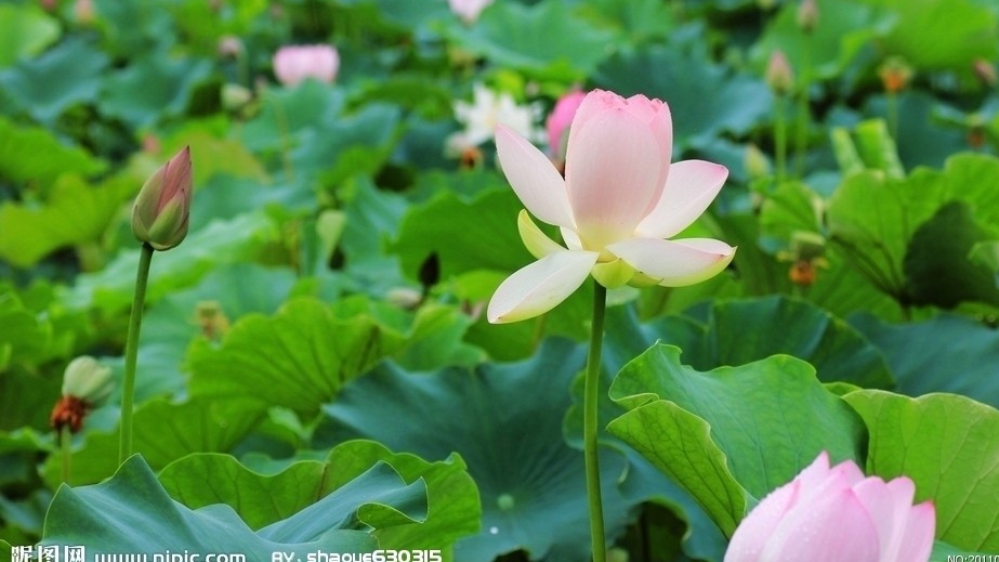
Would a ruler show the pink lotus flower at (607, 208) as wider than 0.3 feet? yes
